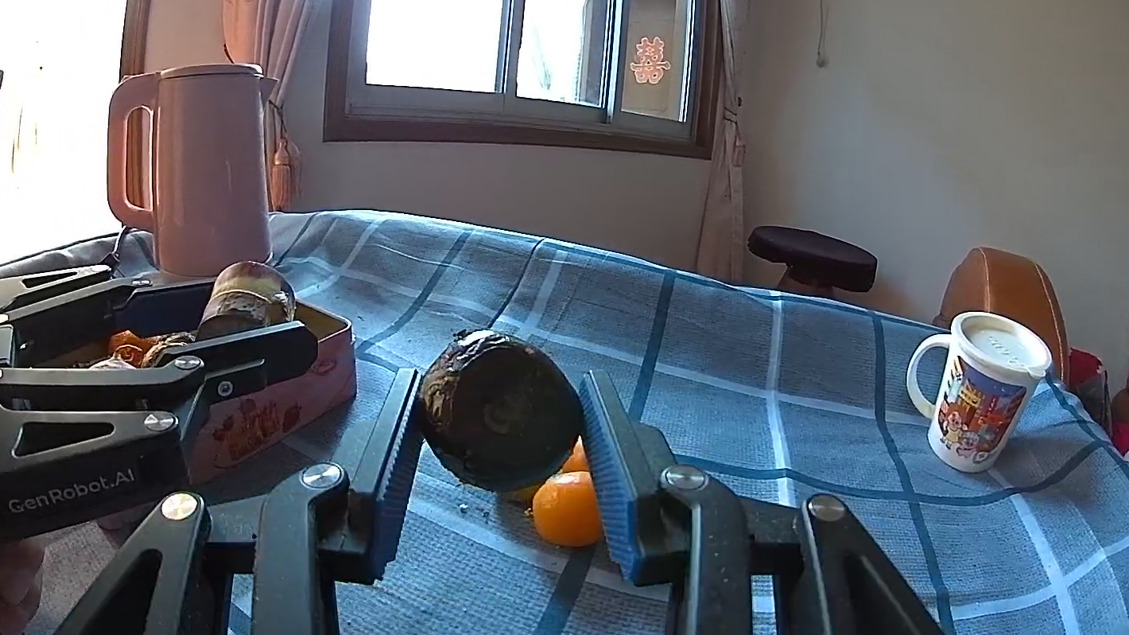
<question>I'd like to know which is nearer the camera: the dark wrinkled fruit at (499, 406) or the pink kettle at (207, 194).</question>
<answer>Should be the dark wrinkled fruit.</answer>
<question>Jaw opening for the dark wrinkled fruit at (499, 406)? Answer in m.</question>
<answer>It's about 0.038 metres across.</answer>
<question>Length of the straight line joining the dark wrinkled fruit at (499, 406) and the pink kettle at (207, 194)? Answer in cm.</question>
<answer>45.2 centimetres</answer>
